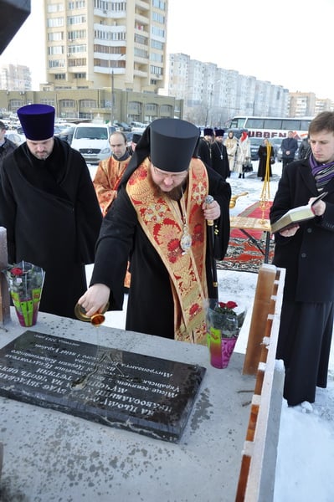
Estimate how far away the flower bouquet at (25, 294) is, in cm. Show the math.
Edge pixels: (32, 264), (21, 326)
Physical span: about 26.7 cm
Span in pixels = sqrt((32 - 21)^2 + (326 - 264)^2) = 63 px
Focal length: about 400 px
Depth = focal length * physical span / span in pixels = 400 * 26.7 / 63 = 169.5 cm
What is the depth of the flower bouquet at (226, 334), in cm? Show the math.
Edge pixels: (227, 301), (223, 368)
Physical span: about 24.4 cm
Span in pixels = sqrt((227 - 223)^2 + (368 - 301)^2) = 67 px
Depth = focal length * physical span / span in pixels = 400 * 24.4 / 67 = 145.7 cm
